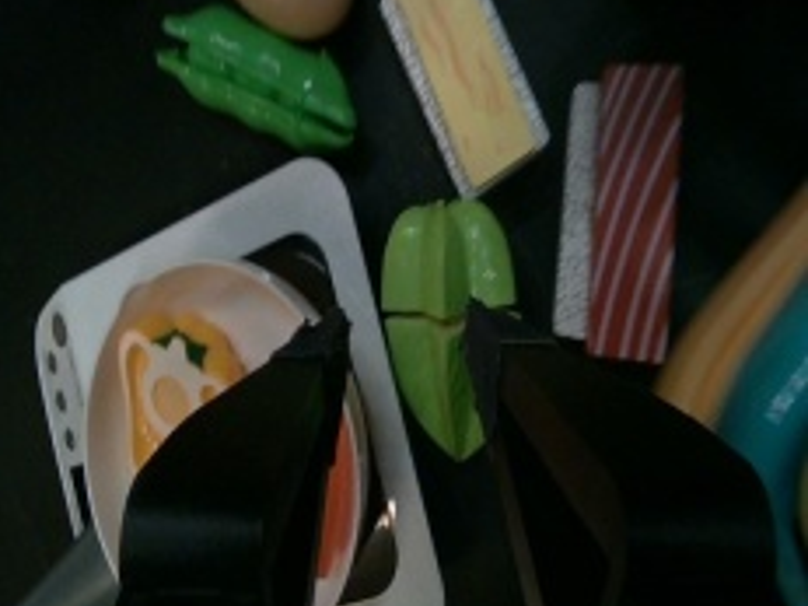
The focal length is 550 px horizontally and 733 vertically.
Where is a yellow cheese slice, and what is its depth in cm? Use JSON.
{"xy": [463, 47], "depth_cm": 20.5}
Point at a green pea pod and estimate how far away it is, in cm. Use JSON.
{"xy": [257, 75], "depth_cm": 23.0}
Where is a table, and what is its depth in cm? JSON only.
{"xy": [57, 208], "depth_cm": 28.5}
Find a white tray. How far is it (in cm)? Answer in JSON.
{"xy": [407, 593], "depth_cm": 21.2}
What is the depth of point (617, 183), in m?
0.192
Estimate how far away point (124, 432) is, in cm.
21.8
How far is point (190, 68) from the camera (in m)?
0.238
